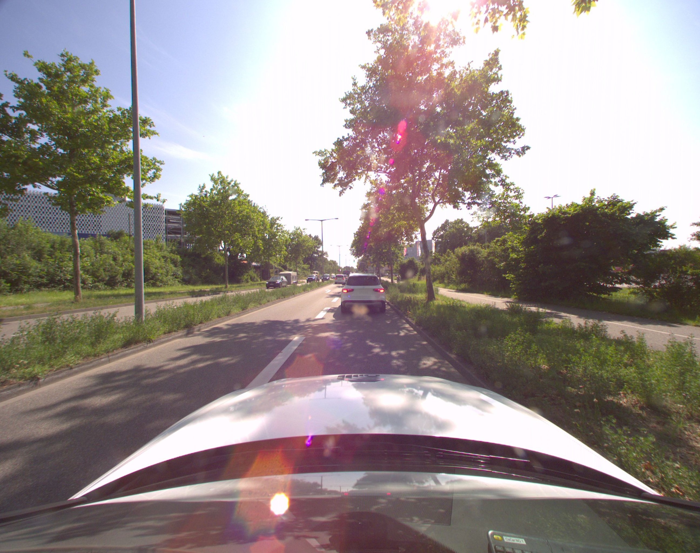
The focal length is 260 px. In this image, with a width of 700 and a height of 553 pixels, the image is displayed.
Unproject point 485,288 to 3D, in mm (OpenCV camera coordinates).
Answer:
(10816, 1078, 21651)

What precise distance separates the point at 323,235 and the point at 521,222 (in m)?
30.7

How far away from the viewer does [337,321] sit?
8.78 m

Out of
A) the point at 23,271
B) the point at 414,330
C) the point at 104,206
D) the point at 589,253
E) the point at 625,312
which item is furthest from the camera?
the point at 23,271

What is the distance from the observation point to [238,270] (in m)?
52.1

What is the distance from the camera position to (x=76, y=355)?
4351 millimetres

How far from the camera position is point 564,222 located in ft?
41.0

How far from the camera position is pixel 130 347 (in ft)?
17.0

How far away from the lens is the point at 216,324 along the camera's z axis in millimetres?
8208

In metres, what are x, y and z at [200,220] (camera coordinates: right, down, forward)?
(-14.27, -5.01, 24.27)

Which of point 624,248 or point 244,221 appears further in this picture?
point 244,221

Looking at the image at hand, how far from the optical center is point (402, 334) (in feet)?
22.1

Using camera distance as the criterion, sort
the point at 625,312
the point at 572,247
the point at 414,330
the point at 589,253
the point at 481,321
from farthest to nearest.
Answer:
the point at 572,247 > the point at 589,253 > the point at 625,312 > the point at 414,330 > the point at 481,321

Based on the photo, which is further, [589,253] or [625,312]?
[589,253]

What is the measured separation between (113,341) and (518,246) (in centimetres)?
1889

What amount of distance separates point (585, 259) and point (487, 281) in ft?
36.6

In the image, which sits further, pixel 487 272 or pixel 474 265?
pixel 474 265

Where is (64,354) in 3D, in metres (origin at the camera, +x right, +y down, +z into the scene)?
(-4.68, 1.26, 4.22)

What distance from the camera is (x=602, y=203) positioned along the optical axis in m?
11.5

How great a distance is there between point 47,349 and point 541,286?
17.6 metres

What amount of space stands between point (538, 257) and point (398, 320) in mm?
9738

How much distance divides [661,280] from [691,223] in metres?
2.52

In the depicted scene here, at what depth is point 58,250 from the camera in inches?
970
